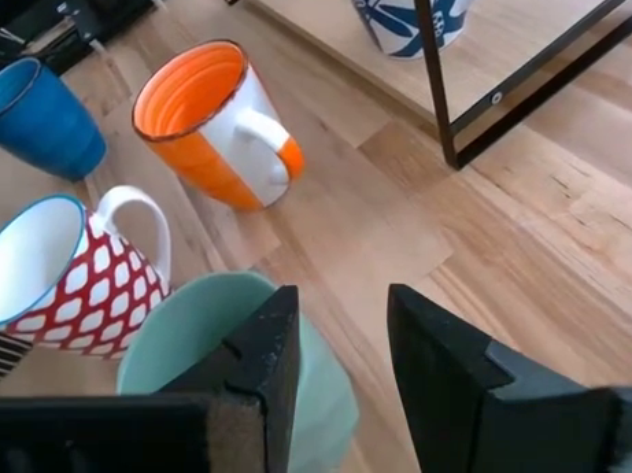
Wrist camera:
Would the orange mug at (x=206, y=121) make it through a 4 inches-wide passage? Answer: Yes.
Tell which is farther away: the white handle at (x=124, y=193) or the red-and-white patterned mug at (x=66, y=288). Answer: The white handle.
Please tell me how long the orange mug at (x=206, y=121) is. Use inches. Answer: 4.7 inches.
